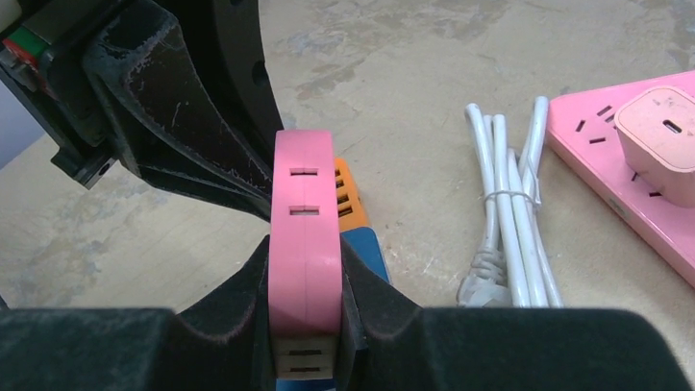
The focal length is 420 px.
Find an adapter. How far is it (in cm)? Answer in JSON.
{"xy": [664, 120], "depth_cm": 18.0}
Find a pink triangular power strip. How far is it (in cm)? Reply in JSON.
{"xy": [673, 227], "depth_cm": 19.5}
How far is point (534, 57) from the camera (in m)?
0.33
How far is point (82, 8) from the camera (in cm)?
9.0
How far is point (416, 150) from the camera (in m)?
0.31
